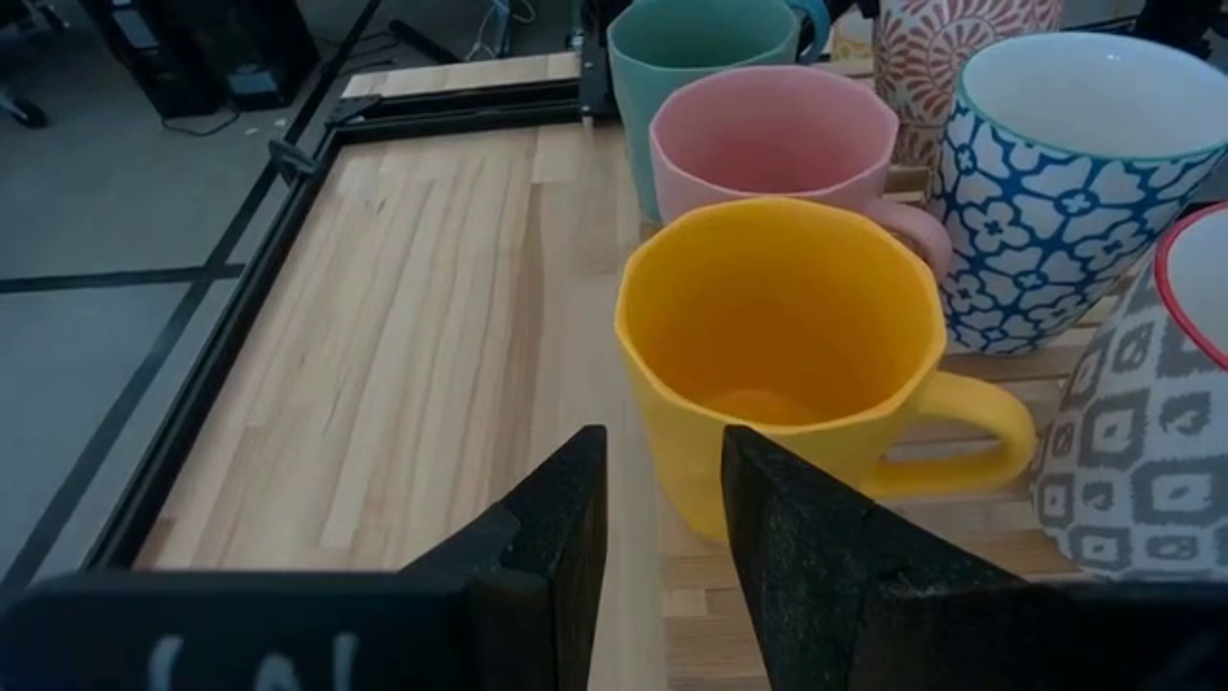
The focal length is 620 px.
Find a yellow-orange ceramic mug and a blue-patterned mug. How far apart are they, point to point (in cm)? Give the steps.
Yellow-orange ceramic mug: at (781, 334), depth ≈ 22.7 cm
Blue-patterned mug: at (1085, 135), depth ≈ 22.6 cm
Difference in the image plane ≈ 13.4 cm
Depth difference = 22.7 - 22.6 = 0.1 cm
Straight-line distance = √(difference in the image plane² + depth difference²) = √(13.4² + 0.1²) = 13.4 cm
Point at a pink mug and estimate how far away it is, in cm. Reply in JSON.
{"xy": [764, 131], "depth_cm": 25.9}
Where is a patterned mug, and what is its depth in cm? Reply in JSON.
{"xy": [1133, 471], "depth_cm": 16.7}
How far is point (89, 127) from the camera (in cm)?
333.0
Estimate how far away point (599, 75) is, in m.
0.794
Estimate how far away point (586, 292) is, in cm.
56.3
